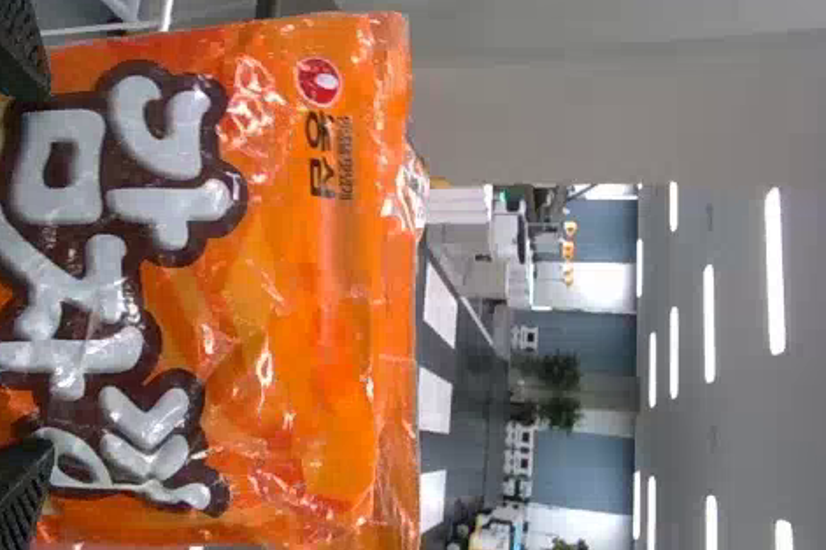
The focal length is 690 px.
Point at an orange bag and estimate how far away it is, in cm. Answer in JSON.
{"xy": [299, 323], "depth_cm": 18.7}
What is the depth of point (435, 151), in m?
2.059
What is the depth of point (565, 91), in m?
1.636
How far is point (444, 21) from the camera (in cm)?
157.1
